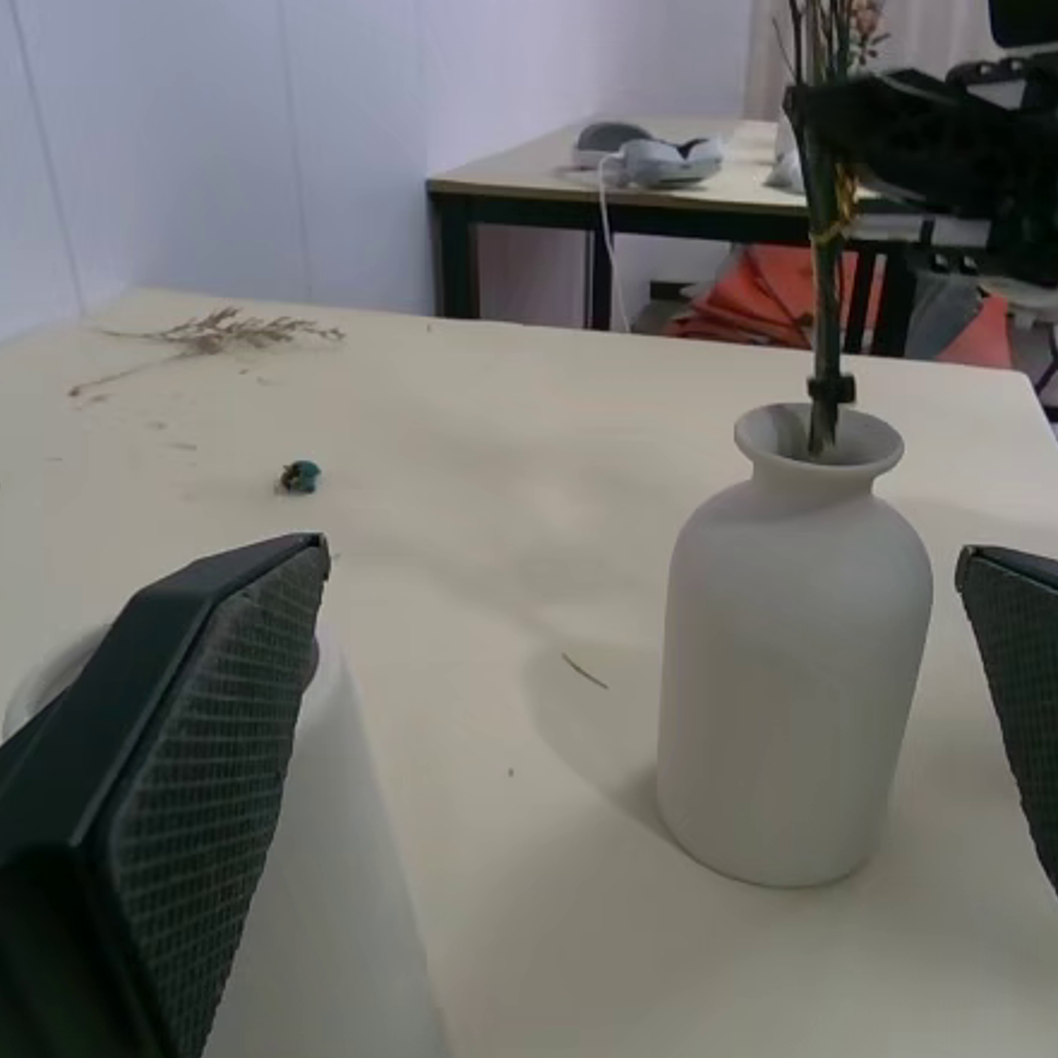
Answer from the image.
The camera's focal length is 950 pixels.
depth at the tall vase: 24.1 cm
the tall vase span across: 6.9 cm
